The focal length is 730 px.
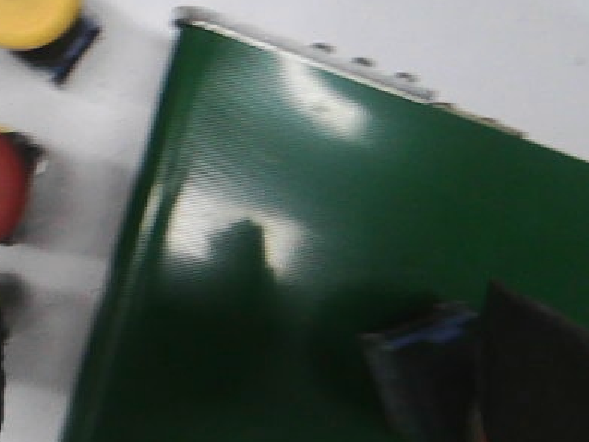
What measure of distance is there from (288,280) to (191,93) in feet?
0.206

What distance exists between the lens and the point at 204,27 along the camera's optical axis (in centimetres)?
21.2

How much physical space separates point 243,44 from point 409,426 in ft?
0.384

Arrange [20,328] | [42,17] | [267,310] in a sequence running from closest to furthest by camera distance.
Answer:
1. [42,17]
2. [267,310]
3. [20,328]

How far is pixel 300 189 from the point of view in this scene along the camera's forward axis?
22.1 centimetres

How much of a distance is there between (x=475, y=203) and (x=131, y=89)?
0.438ft

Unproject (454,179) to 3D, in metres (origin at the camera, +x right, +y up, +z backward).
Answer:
(0.050, 0.013, -0.232)

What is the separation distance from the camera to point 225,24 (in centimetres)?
21.3

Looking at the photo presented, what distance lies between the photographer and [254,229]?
0.717 ft

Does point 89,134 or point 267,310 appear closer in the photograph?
point 267,310

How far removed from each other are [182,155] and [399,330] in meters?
0.082

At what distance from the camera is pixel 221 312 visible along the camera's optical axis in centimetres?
21.7

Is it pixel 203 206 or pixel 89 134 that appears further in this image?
pixel 89 134

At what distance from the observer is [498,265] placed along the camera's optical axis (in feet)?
0.777

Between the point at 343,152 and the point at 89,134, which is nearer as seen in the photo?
the point at 343,152

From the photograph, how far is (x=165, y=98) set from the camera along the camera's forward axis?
0.707 feet

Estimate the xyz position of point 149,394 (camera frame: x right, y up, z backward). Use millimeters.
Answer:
(-42, -50, -213)

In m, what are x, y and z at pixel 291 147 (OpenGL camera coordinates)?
(-0.001, 0.022, -0.220)

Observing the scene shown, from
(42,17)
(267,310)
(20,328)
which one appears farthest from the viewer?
(20,328)

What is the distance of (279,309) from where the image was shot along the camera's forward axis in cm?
22.1

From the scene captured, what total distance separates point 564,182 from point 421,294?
59mm

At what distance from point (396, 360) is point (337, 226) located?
4.4cm

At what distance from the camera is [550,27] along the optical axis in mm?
314
